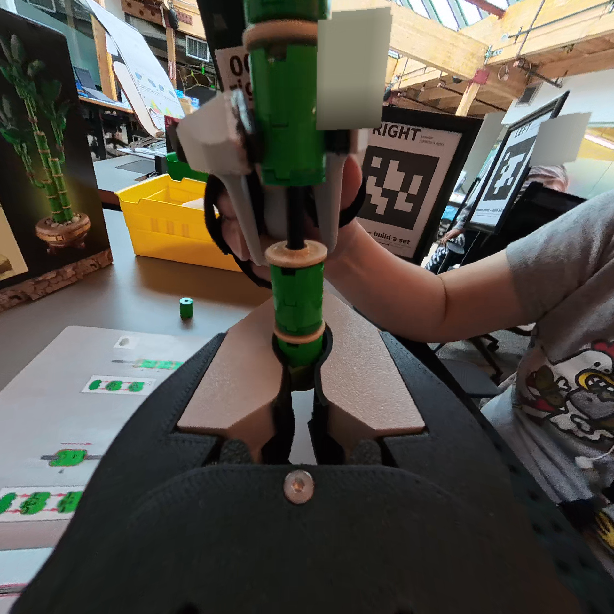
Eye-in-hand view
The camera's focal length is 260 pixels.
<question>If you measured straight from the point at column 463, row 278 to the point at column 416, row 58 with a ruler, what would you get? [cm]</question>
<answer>I'd say 694.8 cm.</answer>
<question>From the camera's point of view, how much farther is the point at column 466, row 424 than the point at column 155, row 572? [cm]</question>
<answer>By about 2.4 cm.</answer>
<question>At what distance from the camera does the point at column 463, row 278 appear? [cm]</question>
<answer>About 34.5 cm.</answer>
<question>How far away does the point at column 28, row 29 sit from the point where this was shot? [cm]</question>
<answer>Roughly 24.1 cm from the viewpoint.</answer>
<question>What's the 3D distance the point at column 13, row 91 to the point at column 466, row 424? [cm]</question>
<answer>I'd say 43.0 cm.</answer>
